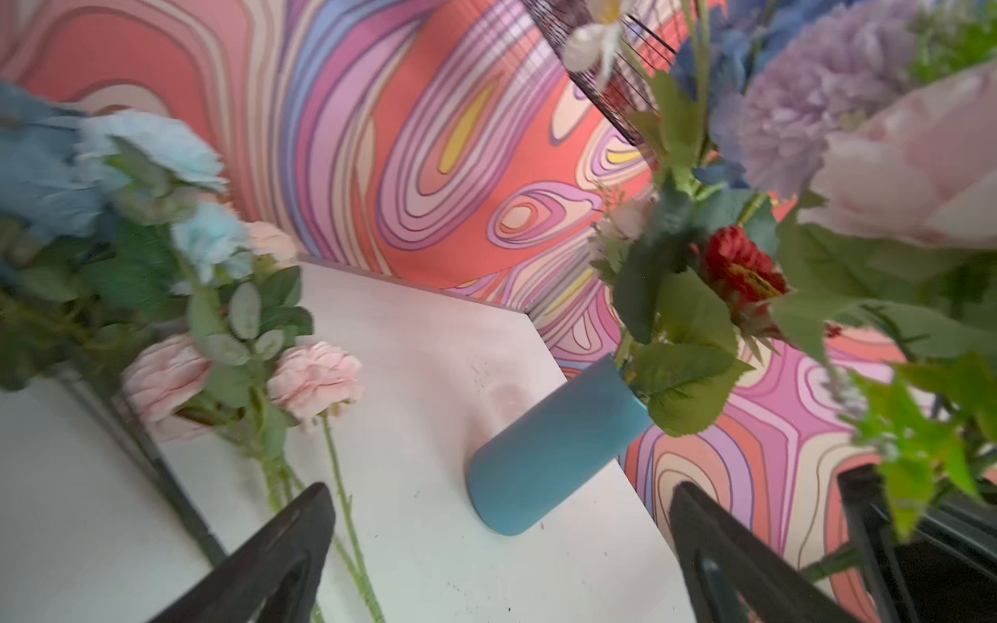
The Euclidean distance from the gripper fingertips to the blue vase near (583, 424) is 9.9 in.
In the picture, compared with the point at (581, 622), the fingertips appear higher.
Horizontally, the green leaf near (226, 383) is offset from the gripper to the left.
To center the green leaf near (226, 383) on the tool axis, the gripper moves 7.2 in to the left and 2.4 in down.
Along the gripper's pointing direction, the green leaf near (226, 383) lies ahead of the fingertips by 5.0 in.
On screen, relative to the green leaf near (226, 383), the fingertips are lower.
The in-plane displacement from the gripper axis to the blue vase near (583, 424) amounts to 3.1 in to the right and 6.0 in down.
